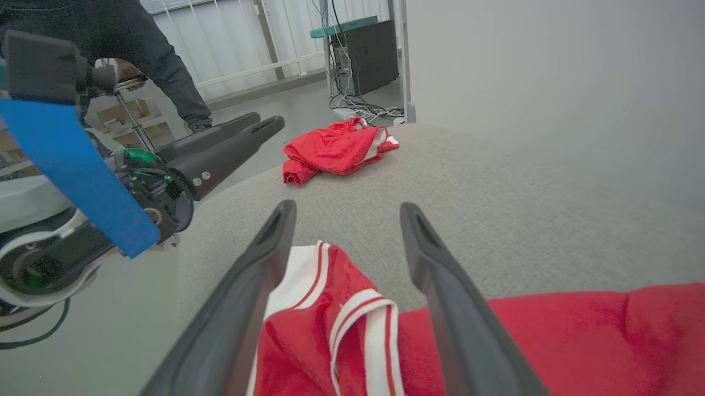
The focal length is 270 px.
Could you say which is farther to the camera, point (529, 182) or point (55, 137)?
point (529, 182)

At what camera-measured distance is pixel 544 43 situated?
542 millimetres

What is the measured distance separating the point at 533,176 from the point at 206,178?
0.351 metres

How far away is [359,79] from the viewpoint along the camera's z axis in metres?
2.019

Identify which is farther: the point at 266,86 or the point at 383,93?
the point at 266,86

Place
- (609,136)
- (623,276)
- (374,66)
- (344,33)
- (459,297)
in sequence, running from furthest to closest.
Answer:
1. (374,66)
2. (344,33)
3. (609,136)
4. (623,276)
5. (459,297)

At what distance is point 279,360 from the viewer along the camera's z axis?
0.176 metres

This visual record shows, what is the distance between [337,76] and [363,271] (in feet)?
6.911

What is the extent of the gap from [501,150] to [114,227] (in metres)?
0.444

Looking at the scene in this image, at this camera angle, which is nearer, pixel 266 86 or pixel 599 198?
pixel 599 198

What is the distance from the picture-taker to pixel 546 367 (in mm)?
148

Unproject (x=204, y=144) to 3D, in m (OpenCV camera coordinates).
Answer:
(-0.107, -0.037, 0.195)

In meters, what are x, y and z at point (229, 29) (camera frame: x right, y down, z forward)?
(-1.126, -1.532, 2.468)

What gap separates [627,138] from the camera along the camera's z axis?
0.474m

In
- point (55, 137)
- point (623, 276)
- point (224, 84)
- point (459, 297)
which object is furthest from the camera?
point (224, 84)

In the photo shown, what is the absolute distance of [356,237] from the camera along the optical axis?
0.282 m

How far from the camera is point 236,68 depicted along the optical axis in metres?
2.649

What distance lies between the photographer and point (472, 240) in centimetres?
24.9

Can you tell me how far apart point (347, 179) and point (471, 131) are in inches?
23.03

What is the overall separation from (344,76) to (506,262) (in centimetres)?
206.0

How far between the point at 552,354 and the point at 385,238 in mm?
154

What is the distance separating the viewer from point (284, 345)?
174 millimetres

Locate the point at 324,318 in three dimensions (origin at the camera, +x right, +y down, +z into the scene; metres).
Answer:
(-0.019, 0.086, 0.188)
